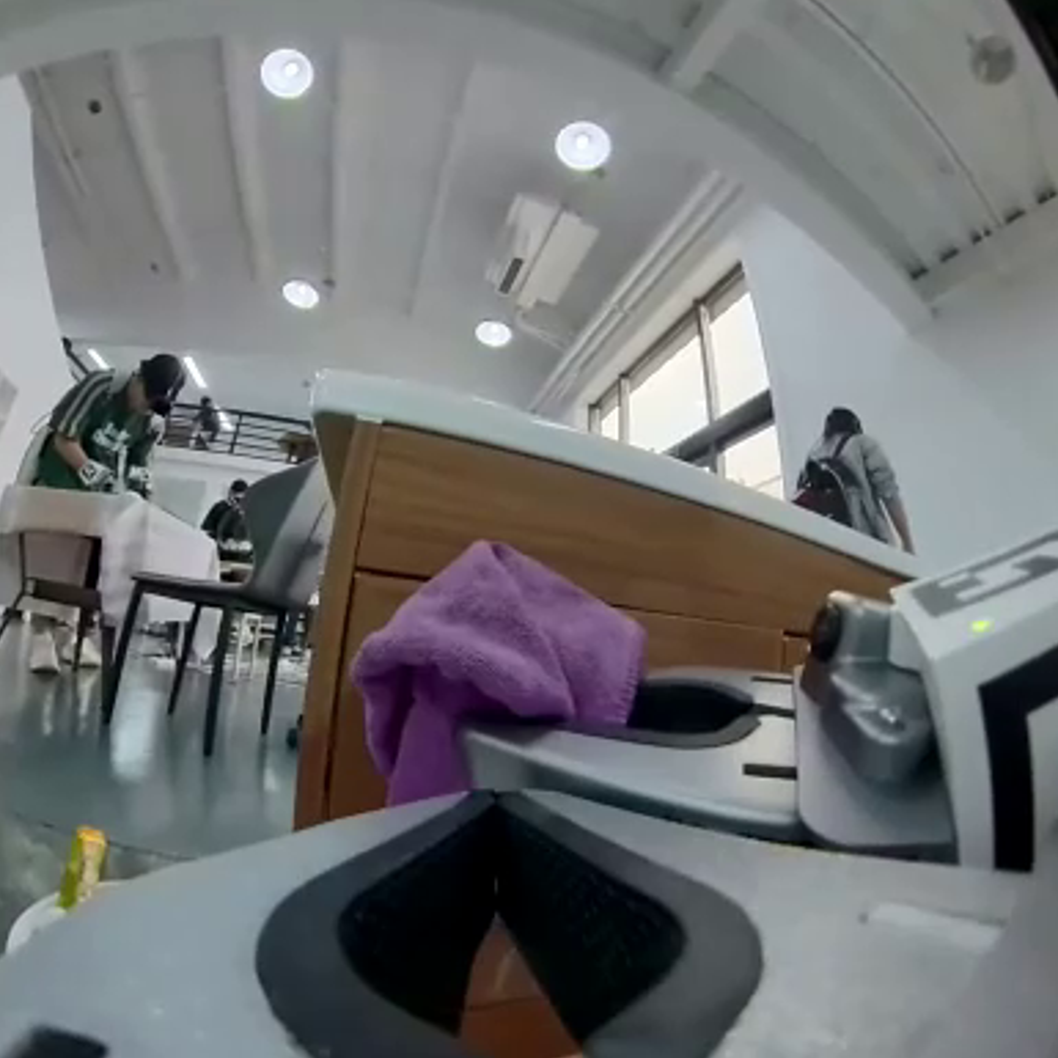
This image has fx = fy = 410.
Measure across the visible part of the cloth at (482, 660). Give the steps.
True size ≈ 10.1 cm
Opposite edges: (364, 708), (614, 609)
Size in pixels = √((614 - 364)² + (708 - 609)²) = 269 px
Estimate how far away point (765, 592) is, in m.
0.251
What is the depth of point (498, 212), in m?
3.819
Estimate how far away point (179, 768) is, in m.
0.749
